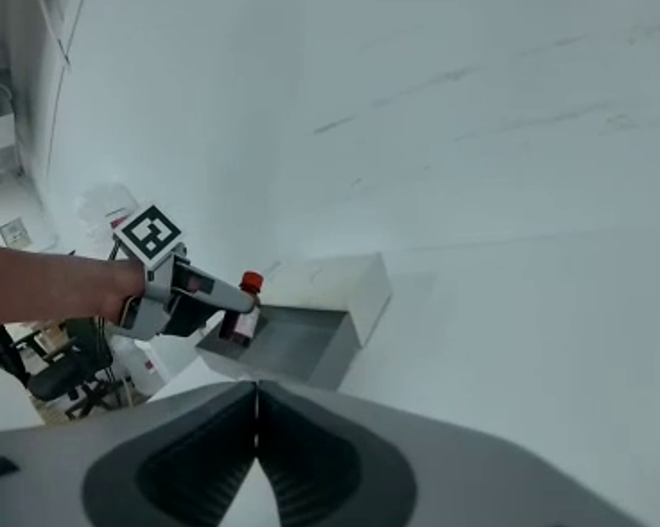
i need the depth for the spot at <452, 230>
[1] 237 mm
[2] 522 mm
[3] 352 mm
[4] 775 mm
[2] 522 mm
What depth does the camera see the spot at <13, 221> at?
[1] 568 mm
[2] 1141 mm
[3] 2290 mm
[3] 2290 mm
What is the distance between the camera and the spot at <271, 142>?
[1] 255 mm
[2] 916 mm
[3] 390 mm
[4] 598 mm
[4] 598 mm
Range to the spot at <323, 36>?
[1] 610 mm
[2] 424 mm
[2] 424 mm
